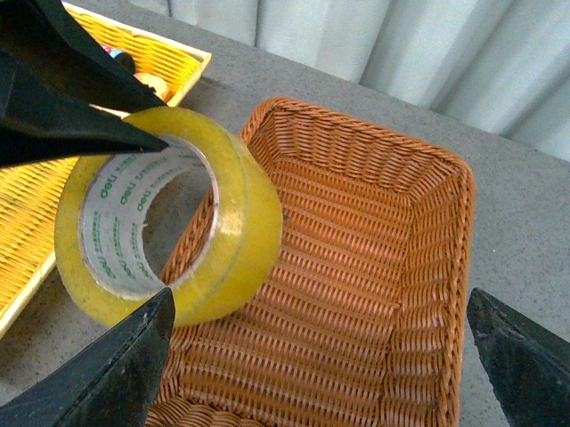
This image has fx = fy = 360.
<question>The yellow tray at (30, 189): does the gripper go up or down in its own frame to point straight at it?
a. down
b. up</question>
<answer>a. down</answer>
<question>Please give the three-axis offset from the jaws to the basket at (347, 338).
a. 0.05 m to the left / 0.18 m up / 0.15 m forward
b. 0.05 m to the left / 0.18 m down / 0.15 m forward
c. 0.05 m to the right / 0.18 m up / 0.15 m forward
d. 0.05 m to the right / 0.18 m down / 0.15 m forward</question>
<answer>d. 0.05 m to the right / 0.18 m down / 0.15 m forward</answer>
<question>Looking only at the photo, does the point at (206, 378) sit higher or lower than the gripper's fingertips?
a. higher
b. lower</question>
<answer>b. lower</answer>
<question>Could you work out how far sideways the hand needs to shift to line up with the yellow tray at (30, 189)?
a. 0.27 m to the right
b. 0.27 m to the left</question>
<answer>b. 0.27 m to the left</answer>
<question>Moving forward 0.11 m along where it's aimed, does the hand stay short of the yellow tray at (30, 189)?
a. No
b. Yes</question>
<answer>b. Yes</answer>
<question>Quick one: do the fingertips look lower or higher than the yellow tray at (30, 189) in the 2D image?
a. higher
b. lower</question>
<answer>b. lower</answer>
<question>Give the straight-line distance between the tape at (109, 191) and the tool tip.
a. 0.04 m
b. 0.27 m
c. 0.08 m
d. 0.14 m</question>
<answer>d. 0.14 m</answer>
